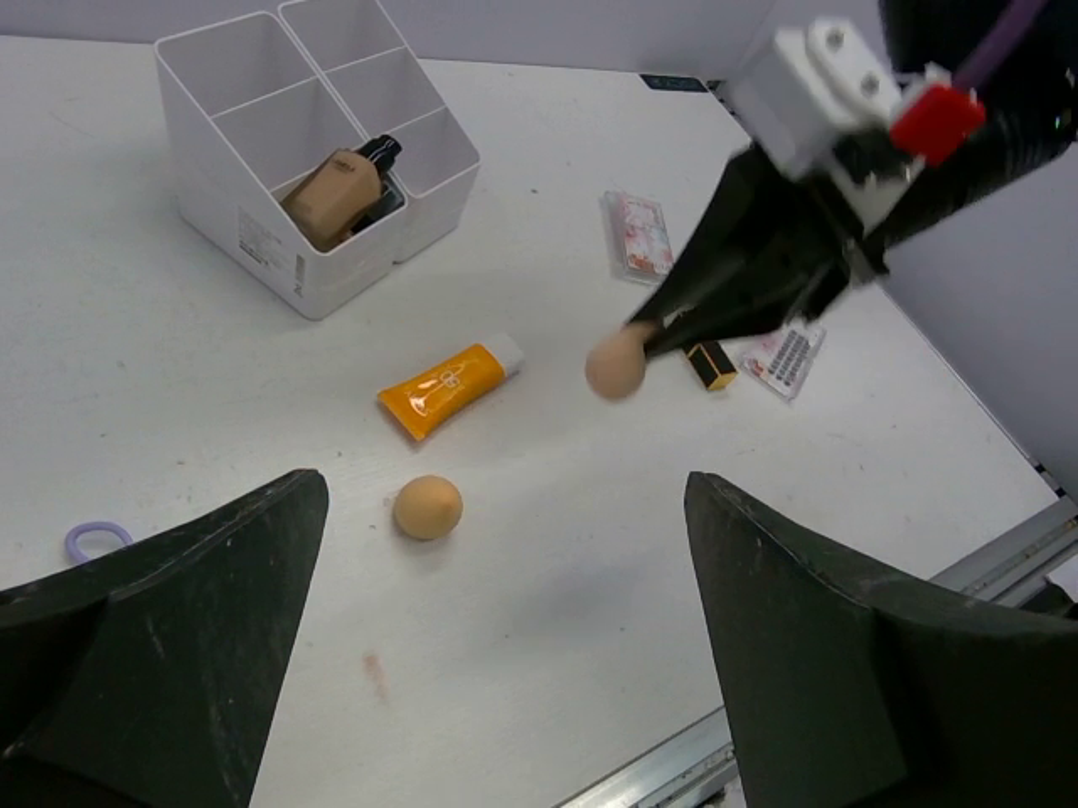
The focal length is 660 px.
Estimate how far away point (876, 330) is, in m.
0.72
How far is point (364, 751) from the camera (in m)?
0.35
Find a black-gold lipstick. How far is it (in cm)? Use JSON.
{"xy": [709, 364], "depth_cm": 57.6}
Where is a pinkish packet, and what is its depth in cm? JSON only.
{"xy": [637, 233], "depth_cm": 65.6}
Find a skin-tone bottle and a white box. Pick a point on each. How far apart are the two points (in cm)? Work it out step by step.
Skin-tone bottle: pixel (337, 189), depth ≈ 43.7 cm
White box: pixel (253, 228), depth ≈ 44.9 cm
Difference across the image ≈ 6.5 cm
Depth difference = 44.9 − 43.7 = 1.2 cm
Straight-line distance = √(difference across the image² + depth difference²) = √(6.5² + 1.2²) = 6.6 cm
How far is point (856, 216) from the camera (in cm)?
26.3
